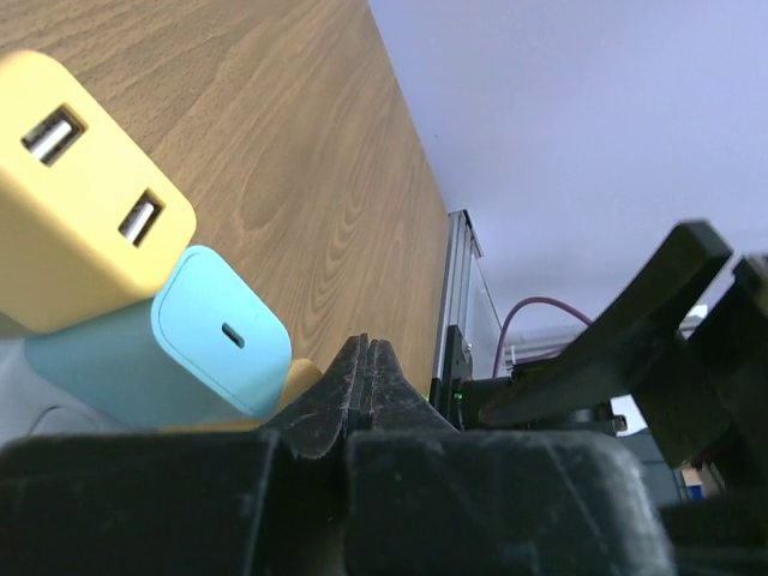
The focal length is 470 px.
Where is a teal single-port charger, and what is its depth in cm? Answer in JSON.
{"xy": [198, 353], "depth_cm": 9.6}
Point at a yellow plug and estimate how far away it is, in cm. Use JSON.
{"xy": [97, 228], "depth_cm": 7.6}
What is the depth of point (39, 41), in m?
0.151
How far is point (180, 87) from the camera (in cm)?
20.7
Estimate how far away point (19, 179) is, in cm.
6.7
